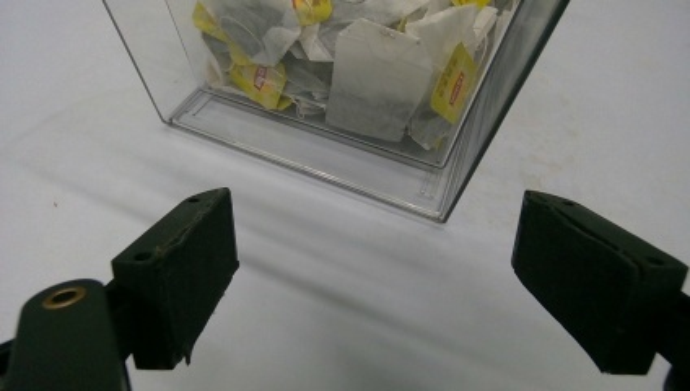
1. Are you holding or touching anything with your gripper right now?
No, the gripper is open and there is nothing between its fingers.
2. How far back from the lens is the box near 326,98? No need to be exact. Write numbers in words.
Seventeen centimetres.
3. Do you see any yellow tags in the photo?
Yes, several.
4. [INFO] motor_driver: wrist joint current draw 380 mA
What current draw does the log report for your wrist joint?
380 mA
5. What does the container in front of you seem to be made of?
Clear plastic.
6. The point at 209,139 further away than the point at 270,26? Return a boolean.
True
